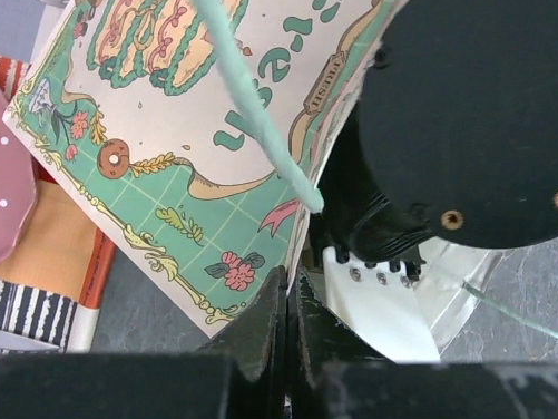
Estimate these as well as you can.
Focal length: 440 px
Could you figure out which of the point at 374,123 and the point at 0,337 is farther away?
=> point at 0,337
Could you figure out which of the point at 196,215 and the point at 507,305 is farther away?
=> point at 507,305
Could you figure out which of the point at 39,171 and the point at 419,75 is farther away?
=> point at 39,171
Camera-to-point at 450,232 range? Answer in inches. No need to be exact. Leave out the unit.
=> 4
